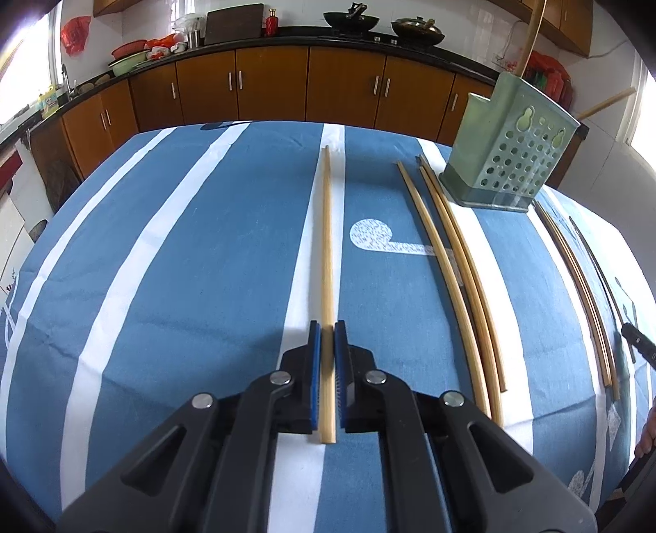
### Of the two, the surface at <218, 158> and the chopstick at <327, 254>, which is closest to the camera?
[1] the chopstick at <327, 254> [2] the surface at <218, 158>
[1]

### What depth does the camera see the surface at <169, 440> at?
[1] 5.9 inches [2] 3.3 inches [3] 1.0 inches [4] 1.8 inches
[4]

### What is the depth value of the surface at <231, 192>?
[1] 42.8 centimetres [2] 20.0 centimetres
[2]

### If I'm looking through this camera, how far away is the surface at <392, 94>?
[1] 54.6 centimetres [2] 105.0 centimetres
[2]

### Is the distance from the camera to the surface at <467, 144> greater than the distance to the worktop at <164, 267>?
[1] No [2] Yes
[2]

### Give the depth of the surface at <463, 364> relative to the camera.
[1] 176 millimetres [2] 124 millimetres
[2]

